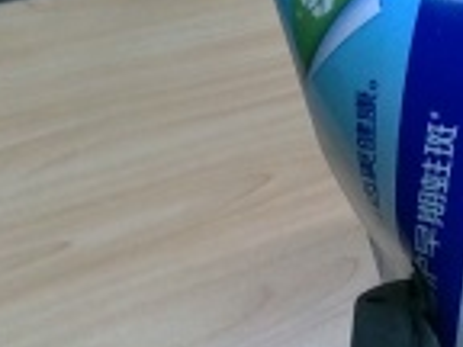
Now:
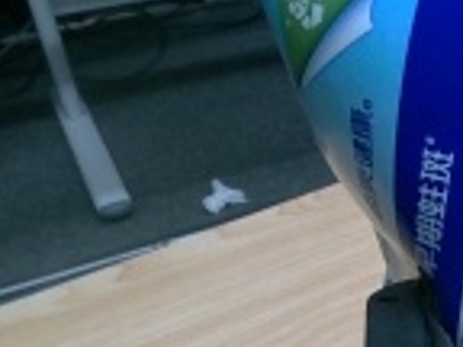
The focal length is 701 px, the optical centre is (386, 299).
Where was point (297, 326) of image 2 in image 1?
hidden
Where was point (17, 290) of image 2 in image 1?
hidden
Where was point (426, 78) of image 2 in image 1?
moved
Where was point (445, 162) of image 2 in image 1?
moved
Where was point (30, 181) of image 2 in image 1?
out of view
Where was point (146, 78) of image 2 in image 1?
out of view
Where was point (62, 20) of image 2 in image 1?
out of view
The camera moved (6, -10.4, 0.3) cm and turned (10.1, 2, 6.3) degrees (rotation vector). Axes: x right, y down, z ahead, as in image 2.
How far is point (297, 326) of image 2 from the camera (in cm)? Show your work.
Match in image 1: hidden, so can't triangulate
Depth by eye: about 43.2 cm
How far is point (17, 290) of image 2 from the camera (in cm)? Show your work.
Match in image 1: hidden, so can't triangulate
Depth by eye: about 126.3 cm
